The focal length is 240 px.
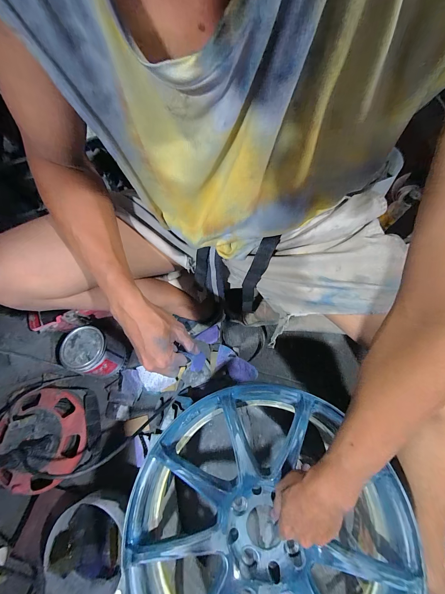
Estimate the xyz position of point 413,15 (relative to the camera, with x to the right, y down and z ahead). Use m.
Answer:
(0.105, -0.154, 0.134)

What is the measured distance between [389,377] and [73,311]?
59.8 centimetres

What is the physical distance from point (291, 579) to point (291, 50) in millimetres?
609

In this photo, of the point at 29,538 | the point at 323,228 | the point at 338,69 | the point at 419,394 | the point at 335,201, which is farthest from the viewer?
the point at 29,538

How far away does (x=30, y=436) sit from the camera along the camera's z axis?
1.655 ft

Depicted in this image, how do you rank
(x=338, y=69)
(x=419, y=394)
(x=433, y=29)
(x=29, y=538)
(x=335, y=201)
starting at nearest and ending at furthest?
(x=433, y=29) → (x=338, y=69) → (x=419, y=394) → (x=335, y=201) → (x=29, y=538)

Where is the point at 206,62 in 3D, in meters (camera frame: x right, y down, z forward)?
(-0.011, -0.152, 0.158)

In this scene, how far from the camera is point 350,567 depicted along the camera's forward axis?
33.5 cm

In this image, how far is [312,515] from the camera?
28.7 centimetres

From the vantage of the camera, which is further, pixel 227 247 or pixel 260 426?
pixel 260 426

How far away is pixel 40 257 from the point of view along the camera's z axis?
35.1cm

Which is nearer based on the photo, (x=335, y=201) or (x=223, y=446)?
(x=335, y=201)

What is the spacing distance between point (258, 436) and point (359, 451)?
36.7 cm

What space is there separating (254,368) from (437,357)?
1.419 feet

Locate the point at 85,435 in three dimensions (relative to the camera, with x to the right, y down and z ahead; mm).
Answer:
(-298, 302, 519)

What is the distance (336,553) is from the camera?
1.136ft

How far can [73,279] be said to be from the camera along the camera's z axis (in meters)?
0.372

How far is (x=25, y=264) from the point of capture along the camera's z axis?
340mm

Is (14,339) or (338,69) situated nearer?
(338,69)

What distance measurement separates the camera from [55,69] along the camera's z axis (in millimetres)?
196

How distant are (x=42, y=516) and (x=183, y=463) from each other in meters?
0.364

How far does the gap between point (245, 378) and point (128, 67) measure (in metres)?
0.579

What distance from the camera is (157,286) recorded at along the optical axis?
52.1 cm
